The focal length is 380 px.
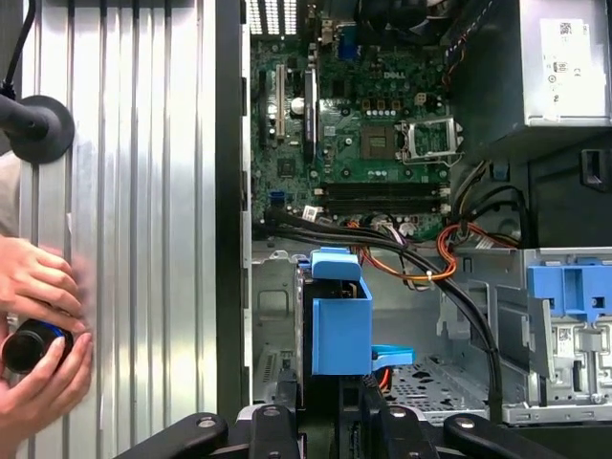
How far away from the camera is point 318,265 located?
130 millimetres

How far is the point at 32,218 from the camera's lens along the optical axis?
0.454 m

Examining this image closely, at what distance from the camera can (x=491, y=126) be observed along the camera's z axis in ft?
1.217

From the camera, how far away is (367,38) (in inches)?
15.84

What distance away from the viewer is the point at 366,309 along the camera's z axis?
0.125 m

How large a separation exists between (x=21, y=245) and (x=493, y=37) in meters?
0.559

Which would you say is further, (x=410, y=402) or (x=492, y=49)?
(x=492, y=49)

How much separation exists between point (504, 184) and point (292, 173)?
264 mm

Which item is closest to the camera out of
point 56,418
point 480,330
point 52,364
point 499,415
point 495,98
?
point 499,415

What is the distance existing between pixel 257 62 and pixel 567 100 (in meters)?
0.326

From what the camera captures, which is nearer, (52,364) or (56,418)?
(52,364)

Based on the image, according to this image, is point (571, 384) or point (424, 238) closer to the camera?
point (571, 384)

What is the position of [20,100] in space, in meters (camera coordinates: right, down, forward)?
(-0.346, -0.161, 0.452)

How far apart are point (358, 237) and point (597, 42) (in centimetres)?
26.7

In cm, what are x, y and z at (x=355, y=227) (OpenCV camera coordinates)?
(5.5, -0.8, 42.7)

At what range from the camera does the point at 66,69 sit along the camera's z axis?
464 mm

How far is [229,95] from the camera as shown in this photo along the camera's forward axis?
0.962 ft

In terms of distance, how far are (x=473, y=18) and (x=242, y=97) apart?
278mm

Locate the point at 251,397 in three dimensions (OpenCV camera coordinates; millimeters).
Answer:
(-43, 127, 292)

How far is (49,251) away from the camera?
45.4 cm

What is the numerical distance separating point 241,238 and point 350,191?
0.635 feet

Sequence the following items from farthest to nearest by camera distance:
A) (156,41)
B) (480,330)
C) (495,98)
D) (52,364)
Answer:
(156,41), (52,364), (495,98), (480,330)

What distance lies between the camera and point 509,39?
339 mm
